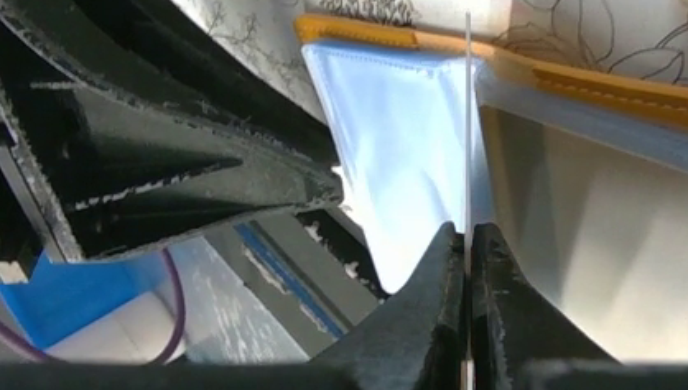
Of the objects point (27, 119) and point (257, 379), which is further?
point (27, 119)

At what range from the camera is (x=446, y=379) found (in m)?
0.072

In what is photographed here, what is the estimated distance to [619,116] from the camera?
13.2cm

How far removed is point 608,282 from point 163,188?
138mm

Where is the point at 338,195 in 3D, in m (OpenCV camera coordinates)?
(-0.001, 0.000, 0.236)

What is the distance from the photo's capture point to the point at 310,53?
21.5 centimetres

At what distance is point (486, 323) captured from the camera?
0.308 feet

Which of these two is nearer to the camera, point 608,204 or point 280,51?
point 608,204

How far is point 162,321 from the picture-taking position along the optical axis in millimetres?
790

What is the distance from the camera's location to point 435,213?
7.92 inches

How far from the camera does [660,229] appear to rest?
135 mm

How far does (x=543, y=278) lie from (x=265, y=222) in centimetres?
21.1

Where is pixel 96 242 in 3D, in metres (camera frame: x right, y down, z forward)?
(-0.073, 0.014, 0.232)

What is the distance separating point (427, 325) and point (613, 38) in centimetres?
7.1

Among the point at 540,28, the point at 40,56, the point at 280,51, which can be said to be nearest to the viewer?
the point at 540,28

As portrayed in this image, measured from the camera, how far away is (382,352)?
0.084 metres

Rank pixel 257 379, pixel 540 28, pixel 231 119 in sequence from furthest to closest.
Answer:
pixel 231 119 → pixel 540 28 → pixel 257 379

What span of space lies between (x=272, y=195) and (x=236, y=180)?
0.041ft

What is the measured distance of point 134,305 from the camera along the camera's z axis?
0.799 meters

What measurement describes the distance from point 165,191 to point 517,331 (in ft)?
0.544

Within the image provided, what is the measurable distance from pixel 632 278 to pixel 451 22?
0.073m

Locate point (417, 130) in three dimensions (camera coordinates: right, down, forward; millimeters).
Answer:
(20, -17, 188)

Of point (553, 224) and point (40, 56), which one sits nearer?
point (553, 224)
